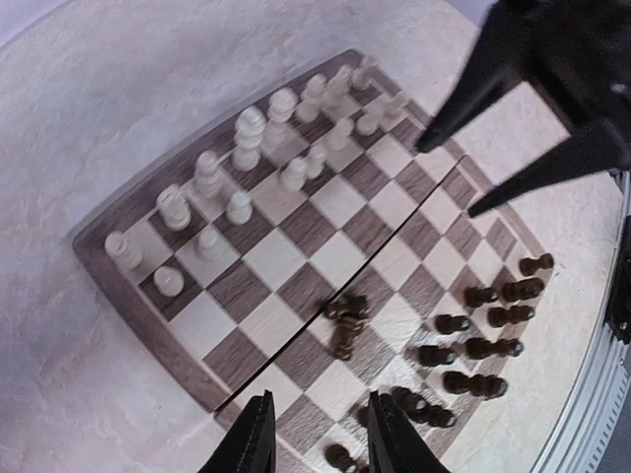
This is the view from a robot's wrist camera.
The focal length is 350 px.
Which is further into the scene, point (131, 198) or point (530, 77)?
Point (131, 198).

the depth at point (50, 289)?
Approx. 19.8 centimeters.

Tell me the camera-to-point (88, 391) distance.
Approx. 18.7 centimeters.

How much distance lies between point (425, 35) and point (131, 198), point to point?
Approx. 37.3 centimeters.

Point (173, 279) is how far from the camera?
Approx. 19.2 centimeters.

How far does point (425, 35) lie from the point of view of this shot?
Approx. 36.5 centimeters.

